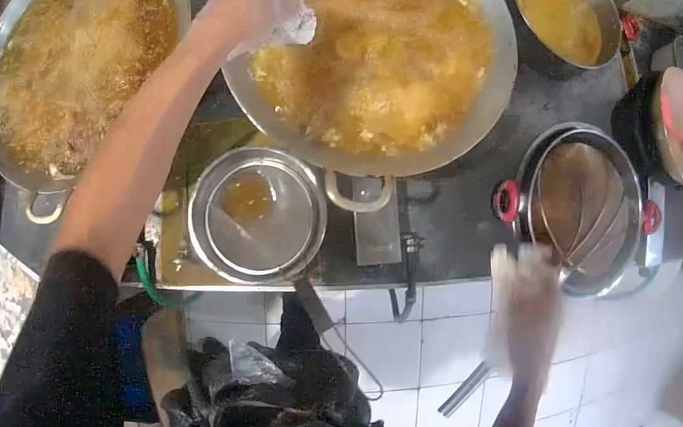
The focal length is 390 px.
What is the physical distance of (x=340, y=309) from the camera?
1.43 meters

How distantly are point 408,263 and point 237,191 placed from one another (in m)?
0.37

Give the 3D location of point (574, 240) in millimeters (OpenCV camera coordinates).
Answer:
(439, 57, 635)

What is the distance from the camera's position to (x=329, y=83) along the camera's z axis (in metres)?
0.56

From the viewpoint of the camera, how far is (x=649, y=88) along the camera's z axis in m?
0.83

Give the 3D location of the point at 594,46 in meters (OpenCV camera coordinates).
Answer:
(0.685, -0.435, 0.805)

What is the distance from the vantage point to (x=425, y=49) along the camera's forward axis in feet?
1.89

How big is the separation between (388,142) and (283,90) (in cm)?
17.8

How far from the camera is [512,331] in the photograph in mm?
405

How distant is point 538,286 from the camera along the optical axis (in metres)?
0.41

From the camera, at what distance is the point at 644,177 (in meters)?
0.80

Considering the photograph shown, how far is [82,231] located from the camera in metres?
0.24

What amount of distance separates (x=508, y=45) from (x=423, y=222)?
401 mm

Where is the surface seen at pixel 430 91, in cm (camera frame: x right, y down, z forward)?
(14.1, -19.1, 57.8)

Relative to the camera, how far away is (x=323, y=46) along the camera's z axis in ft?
1.83

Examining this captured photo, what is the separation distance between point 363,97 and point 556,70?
1.928 ft
